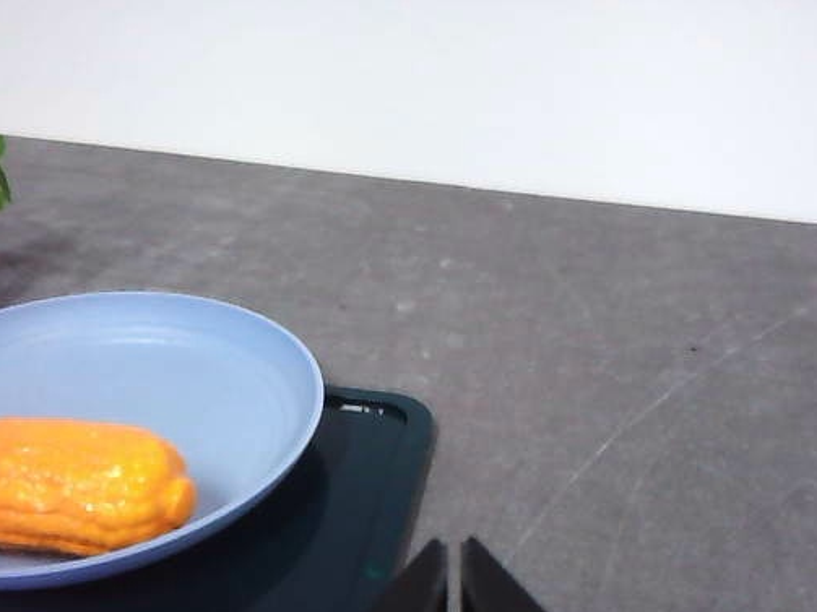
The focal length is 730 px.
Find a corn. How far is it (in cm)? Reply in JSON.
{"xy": [34, 484], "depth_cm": 25.5}
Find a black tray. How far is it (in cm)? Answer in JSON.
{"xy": [268, 590], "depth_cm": 26.5}
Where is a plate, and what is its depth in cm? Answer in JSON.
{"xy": [200, 370], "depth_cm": 38.5}
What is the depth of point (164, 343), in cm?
40.1
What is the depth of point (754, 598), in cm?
28.4
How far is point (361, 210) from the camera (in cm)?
62.4
